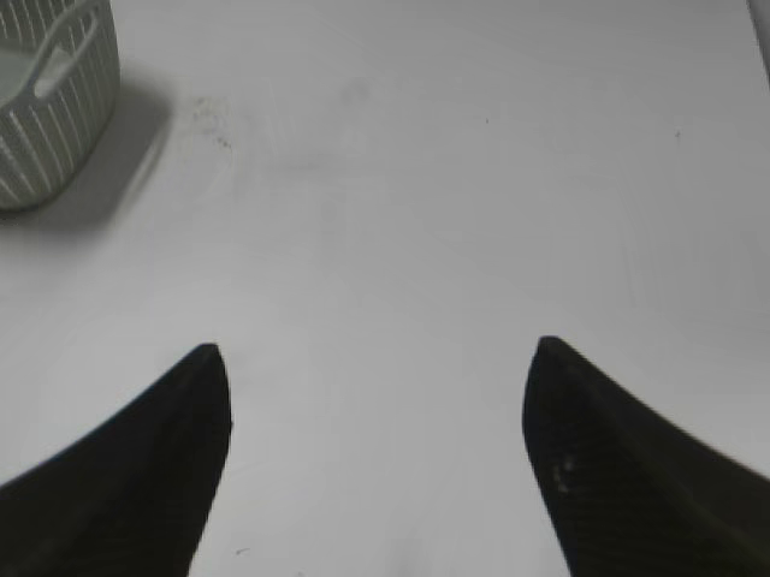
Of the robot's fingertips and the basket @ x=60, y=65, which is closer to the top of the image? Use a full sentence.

The basket @ x=60, y=65 is nearer the top of the image than the robot's fingertips.

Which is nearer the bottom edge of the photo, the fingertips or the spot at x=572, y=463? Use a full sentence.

The spot at x=572, y=463 is closer to the bottom edge than the fingertips.

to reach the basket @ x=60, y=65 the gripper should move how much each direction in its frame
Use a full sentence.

Along the gripper's own axes, the basket is offset from the fingertips by 7.1 inches left, 1.5 inches up and 10.4 inches forward.

